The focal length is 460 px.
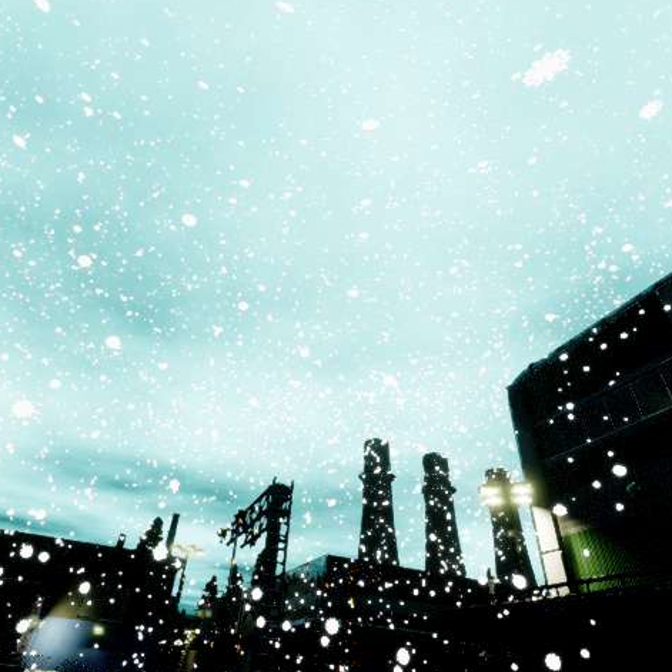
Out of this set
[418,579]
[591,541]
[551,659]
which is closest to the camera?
[551,659]

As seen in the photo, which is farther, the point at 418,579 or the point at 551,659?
the point at 418,579

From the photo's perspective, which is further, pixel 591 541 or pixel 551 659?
pixel 591 541

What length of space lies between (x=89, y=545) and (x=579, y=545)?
40.1 meters

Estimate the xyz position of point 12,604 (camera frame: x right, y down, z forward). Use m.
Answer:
(-22.53, 18.63, 30.67)

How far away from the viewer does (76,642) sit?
37.3 meters

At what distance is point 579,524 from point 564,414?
4.29m

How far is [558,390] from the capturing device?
64.3 feet

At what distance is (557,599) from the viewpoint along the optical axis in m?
12.1

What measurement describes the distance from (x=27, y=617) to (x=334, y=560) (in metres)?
22.5

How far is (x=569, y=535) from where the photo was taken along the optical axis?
1830 centimetres

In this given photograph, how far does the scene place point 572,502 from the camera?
18571 mm

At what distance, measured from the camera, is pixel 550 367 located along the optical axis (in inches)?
845

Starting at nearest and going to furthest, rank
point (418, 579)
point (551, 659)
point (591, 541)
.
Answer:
1. point (551, 659)
2. point (591, 541)
3. point (418, 579)

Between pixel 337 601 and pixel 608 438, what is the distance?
2790 cm

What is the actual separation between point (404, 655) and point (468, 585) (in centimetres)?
4213

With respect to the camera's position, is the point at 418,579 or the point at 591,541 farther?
the point at 418,579

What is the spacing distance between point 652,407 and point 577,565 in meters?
6.41

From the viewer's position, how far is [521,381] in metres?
22.7

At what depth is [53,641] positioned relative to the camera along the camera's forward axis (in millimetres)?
36711

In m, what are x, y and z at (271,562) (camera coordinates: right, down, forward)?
(-2.49, 8.56, 17.32)

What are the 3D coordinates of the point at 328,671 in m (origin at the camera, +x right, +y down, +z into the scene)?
(-0.67, 24.60, 34.23)

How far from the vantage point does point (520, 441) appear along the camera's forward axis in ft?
71.1
